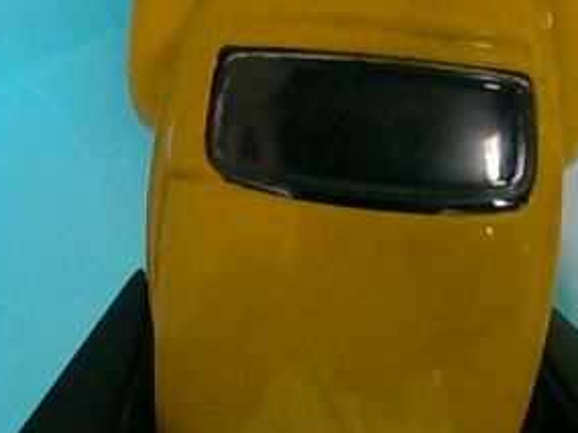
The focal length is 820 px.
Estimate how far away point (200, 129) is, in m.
0.07
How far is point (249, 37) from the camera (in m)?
0.07
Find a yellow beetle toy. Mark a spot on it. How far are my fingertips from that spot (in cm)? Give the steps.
Where the fingertips would meet: at (306, 276), depth ≈ 10.2 cm
Yellow beetle toy: at (369, 196), depth ≈ 6.6 cm
Ahead = object depth − fingertip depth = 6.6 − 10.2 = -3.6 cm
Right of the fingertips ≈ 0.2 cm
Down from the fingertips ≈ -1.4 cm
Distance = √(ahead² + right² + down²) = √((-3.6)² + 0.2² + (-1.4)²) = 3.9 cm
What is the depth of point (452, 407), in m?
0.07
